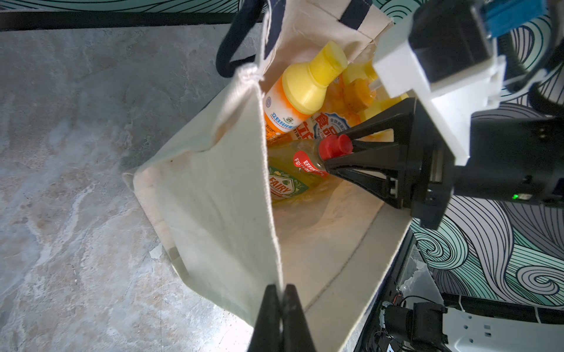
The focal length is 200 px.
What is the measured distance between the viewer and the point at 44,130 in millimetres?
237

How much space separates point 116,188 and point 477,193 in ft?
1.27

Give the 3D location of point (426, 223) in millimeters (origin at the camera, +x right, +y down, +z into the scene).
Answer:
(131, 36, 174)

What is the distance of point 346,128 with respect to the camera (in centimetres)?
24.6

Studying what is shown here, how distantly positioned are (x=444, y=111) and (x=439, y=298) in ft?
2.75

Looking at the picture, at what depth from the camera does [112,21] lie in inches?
12.52

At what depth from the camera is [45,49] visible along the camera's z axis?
0.26 meters

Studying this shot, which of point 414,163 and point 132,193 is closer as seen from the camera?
point 414,163

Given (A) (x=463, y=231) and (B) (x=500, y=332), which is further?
(A) (x=463, y=231)

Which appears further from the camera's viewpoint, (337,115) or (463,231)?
(463,231)

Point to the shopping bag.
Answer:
[229,198]

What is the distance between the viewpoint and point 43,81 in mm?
247

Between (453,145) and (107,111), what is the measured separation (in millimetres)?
389

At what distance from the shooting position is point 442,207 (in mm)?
152

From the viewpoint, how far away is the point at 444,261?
656 mm

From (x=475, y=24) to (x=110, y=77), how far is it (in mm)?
396

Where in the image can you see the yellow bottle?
[290,179]

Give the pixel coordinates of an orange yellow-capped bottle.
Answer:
(293, 101)

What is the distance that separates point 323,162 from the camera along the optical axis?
9.06 inches

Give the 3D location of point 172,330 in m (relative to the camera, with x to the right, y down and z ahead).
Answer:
(-0.140, 0.188, 0.262)
